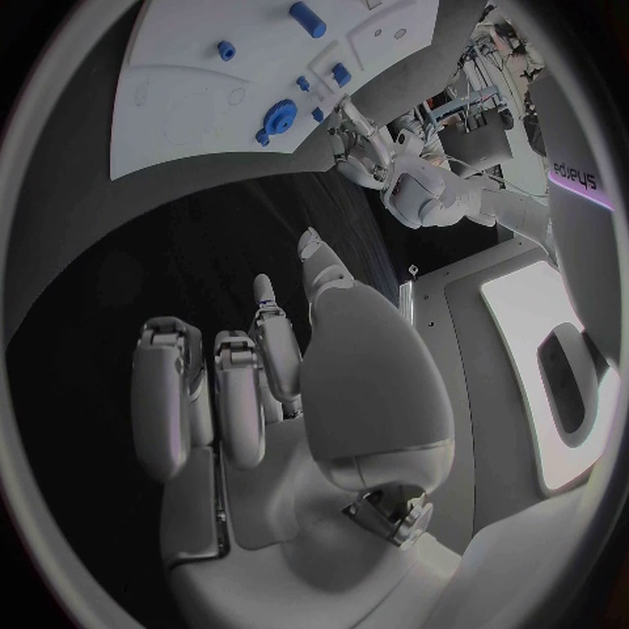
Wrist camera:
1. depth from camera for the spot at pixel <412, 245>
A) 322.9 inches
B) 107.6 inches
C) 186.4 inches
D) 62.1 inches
B)
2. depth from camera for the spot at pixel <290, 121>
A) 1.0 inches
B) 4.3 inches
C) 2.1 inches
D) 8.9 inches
D)
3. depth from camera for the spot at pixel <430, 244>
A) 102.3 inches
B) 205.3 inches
A)
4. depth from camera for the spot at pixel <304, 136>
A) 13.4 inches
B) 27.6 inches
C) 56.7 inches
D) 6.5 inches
A)
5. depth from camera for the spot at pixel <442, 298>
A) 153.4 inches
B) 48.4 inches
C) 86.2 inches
C)
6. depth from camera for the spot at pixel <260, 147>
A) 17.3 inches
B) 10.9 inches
B)
